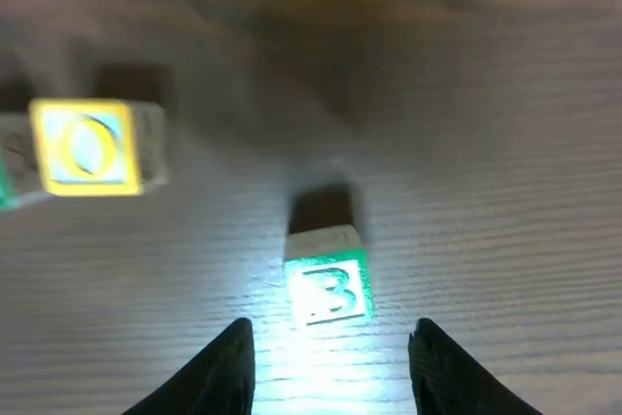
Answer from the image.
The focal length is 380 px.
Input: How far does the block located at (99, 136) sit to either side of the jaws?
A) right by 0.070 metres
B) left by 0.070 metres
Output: B) left by 0.070 metres
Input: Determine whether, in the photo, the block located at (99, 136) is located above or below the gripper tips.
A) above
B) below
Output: A) above
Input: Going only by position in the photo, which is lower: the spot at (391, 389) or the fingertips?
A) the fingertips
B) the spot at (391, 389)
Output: B) the spot at (391, 389)
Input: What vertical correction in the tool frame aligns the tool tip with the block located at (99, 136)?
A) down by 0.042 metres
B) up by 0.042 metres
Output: B) up by 0.042 metres
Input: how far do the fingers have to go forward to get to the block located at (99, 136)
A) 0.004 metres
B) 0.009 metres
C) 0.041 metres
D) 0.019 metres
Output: C) 0.041 metres
